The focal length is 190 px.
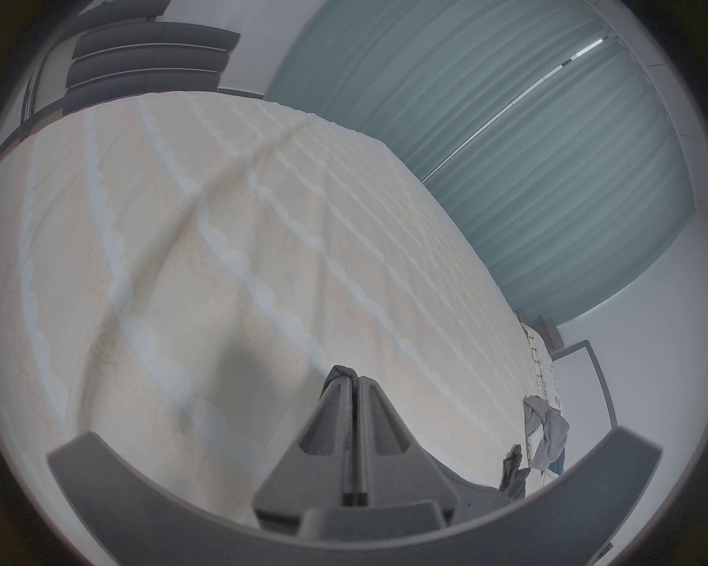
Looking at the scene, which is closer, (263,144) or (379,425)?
(379,425)

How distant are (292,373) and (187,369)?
0.206 feet

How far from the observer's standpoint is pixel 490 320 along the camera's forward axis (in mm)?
490

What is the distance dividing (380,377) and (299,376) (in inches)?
2.92

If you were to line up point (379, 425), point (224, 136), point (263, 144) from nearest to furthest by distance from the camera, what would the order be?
point (379, 425) → point (224, 136) → point (263, 144)

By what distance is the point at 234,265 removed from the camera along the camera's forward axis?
0.123 metres

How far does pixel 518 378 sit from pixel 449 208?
1106 mm

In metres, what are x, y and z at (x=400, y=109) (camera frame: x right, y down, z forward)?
(0.318, -1.145, 0.968)

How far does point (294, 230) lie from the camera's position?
6.97 inches

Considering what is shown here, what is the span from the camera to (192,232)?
112mm

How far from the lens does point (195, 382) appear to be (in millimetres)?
76

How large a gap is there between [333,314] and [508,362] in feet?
1.990

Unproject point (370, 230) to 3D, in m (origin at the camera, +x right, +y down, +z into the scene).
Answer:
(0.026, -0.075, 0.270)

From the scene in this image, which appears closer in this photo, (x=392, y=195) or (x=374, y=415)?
(x=374, y=415)

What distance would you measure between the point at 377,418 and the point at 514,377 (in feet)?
2.164

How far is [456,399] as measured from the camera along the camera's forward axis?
206mm

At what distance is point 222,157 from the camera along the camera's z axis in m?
0.162

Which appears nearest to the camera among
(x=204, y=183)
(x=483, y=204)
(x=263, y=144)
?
(x=204, y=183)

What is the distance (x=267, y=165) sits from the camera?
0.202 m

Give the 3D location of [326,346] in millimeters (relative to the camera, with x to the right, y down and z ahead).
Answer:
(-19, 48, 139)

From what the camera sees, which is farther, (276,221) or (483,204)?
(483,204)

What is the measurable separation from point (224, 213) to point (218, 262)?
50 millimetres

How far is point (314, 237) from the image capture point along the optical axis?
0.190 m
